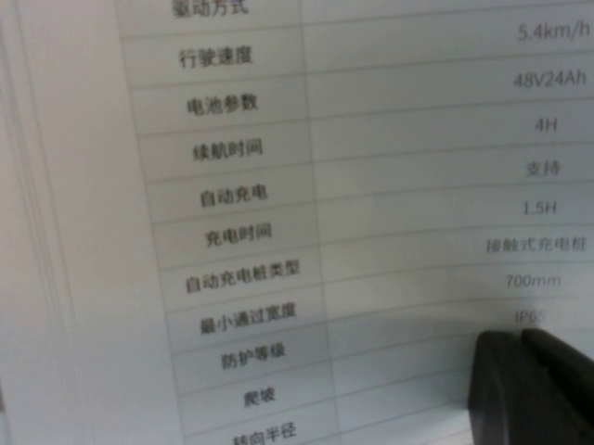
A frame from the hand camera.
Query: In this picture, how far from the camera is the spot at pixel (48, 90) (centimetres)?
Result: 8.8 cm
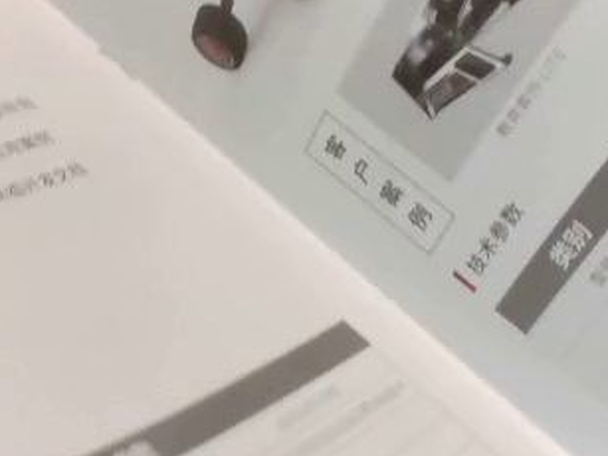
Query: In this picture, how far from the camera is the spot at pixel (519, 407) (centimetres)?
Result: 24.6 cm
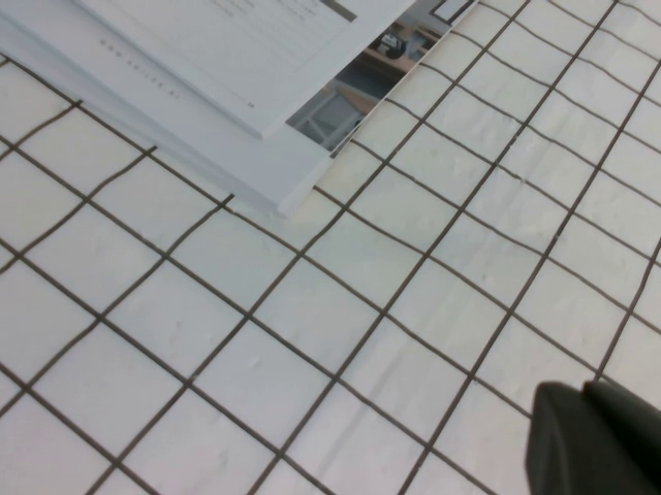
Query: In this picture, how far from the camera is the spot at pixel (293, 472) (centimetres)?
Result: 25.1 cm
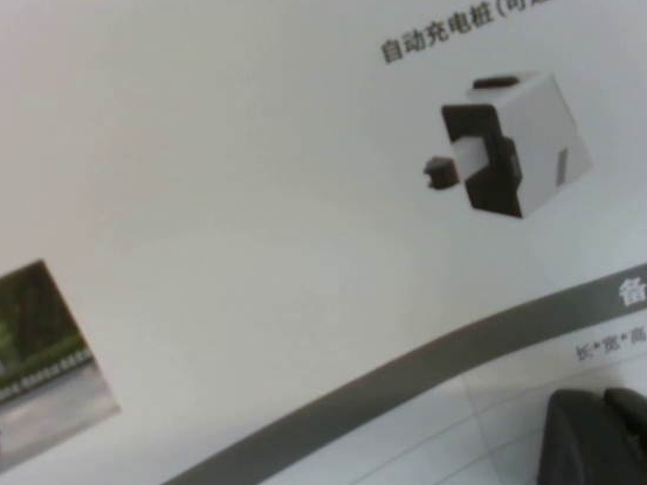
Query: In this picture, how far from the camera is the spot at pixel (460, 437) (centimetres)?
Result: 11.0 cm
